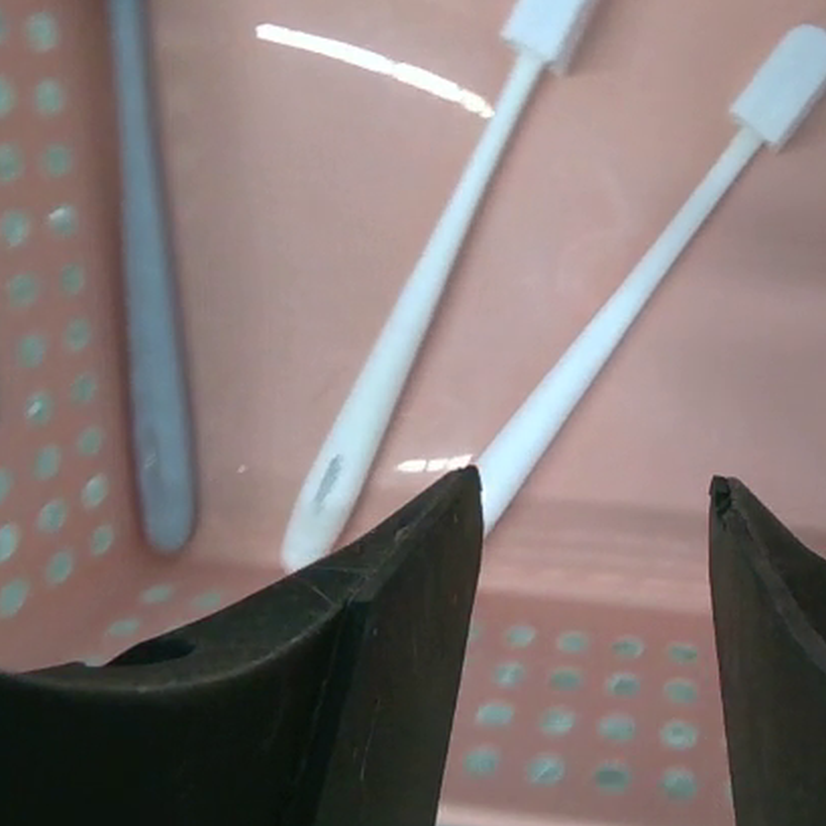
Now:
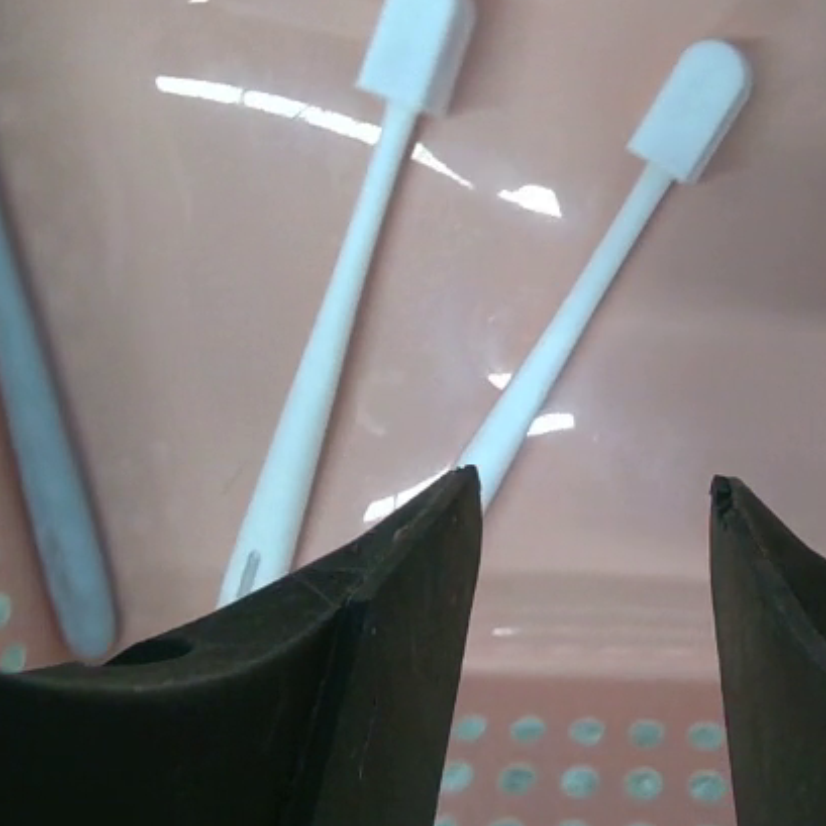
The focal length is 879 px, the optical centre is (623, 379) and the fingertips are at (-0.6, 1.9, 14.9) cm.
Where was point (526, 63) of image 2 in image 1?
[641, 35]
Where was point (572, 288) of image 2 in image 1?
[660, 236]
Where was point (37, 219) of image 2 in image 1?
[182, 136]
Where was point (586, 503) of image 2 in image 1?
[643, 440]
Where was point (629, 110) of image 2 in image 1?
[731, 80]
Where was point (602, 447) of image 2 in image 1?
[664, 388]
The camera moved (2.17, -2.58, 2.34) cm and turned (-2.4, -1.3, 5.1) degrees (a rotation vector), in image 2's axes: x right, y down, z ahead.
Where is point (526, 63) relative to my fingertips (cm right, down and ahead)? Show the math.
Match in image 1: (641, 35)
Lens distortion: small
With the camera's turn undone = (641, 35) rotated by (2.4, 1.3, -5.1) degrees = (629, -9)
Shift in x = 629 - 526 = 103 px
Pixels from centre = 629 - 623 = 6 px
Depth = (focal length * move right - pixels from centre * move ahead) / shift = (879 * 2.17 - 6 * 2.34) / 103 = (1907.43 - 14.04) / 103 = 1893.39 / 103 = 18.4 cm
Right of the camera = (x - centre x) * depth / focal length = (526 - 623) * 18.4 / 879 = -2.0 cm
Down from the camera = (y - centre y) * depth / focal length = (63 - 379) * 18.4 / 879 = -6.6 cm
Offset = (right, down, depth) - fingertips = (-2.0, -6.6, 18.4) - (-0.6, 1.9, 14.9) = (-1.4, -8.5, 3.5) cm
Would the fingertips close on that exact spot? no
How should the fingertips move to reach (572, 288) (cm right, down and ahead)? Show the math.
Match in image 1: (660, 236)
Lens distortion: small
With the camera's turn undone = (660, 236) rotated by (2.4, 1.3, -5.1) degrees = (666, 194)
Shift in x = 666 - 572 = 94 px
Pixels from centre = 666 - 623 = 43 px
Depth = (focal length * move right - pixels from centre * move ahead) / shift = (879 * 2.17 - 43 * 2.34) / 94 = (1907.43 - 100.62) / 94 = 1806.81 / 94 = 19.2 cm
Right of the camera = (x - centre x) * depth / focal length = (572 - 623) * 19.2 / 879 = -1.1 cm
Down from the camera = (y - centre y) * depth / focal length = (288 - 379) * 19.2 / 879 = -2.0 cm
Offset = (right, down, depth) - fingertips = (-1.1, -2.0, 19.2) - (-0.6, 1.9, 14.9) = (-0.5, -3.9, 4.3) cm
Would the fingertips close on that exact spot? no
